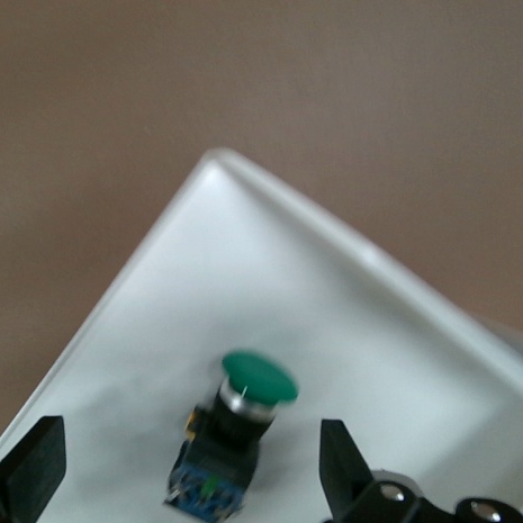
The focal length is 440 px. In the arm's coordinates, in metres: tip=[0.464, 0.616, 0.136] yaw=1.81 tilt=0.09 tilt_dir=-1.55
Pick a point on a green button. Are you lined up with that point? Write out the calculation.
Green button: at (259, 379)
Going straight down, the gripper lands at: (223, 346)
Error right in the picture ≈ 0.024 m
Error up in the picture ≈ -0.012 m
Picture right, in the arm's axes = (cos(yaw), sin(yaw)) = (cos(1.81), sin(1.81)) = (-0.237, 0.972)
Picture up, in the arm's axes = (-sin(yaw), cos(yaw)) = (-0.972, -0.237)
Move = error right × picture right + error up × picture up = 0.024 × (-0.237, 0.972) + (-0.012) × (-0.972, -0.237) = (0.006, 0.026) m
Target = tip + move = (0.464, 0.616) + (0.006, 0.026) = (0.470, 0.642) m
Distance to move = √(0.006² + 0.026²) = 0.027 m
Lined up (within 0.02 m)? 0.027 ≥ 0.02, so no
